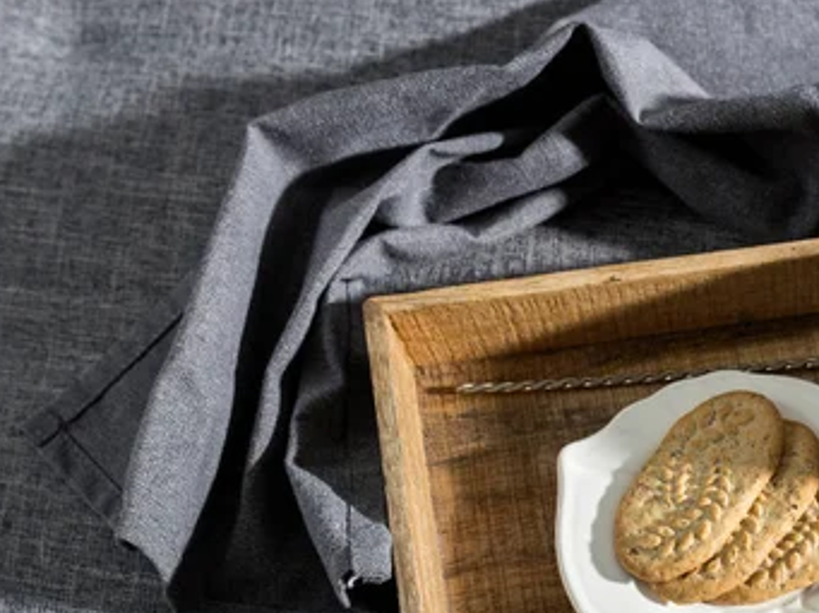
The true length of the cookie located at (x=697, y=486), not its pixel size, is 8 cm.
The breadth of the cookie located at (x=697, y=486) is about 4 cm.
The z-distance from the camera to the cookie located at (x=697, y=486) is 76 cm.
